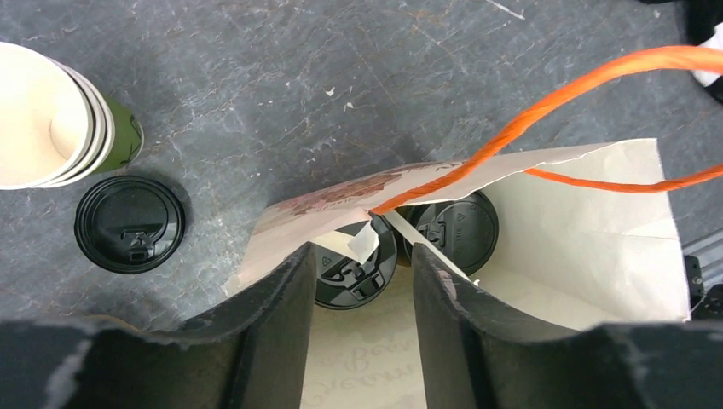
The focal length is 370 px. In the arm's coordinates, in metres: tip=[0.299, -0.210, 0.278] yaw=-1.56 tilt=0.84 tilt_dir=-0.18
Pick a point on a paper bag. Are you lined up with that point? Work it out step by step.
Paper bag: pixel (583, 267)
Going straight down, the gripper lands at: (348, 238)
Offset right in the image ~ 0.161 m
Offset up in the image ~ -0.030 m
Image right, in the arm's axes = (cos(yaw), sin(yaw)) = (cos(-1.56), sin(-1.56)) = (0.011, -1.000)
Image up, in the arm's axes = (-sin(yaw), cos(yaw)) = (1.000, 0.011)
Move = offset right * image right + offset up * image up = 0.161 * (0.011, -1.000) + (-0.030) * (1.000, 0.011) = (-0.028, -0.161) m
New position = tip + move = (0.299, -0.210) + (-0.028, -0.161) = (0.271, -0.371) m
Length of the move = sqrt((-0.028)**2 + (-0.161)**2) = 0.163 m
Lined up (within 0.02 m)? 0.163 >= 0.02, so no
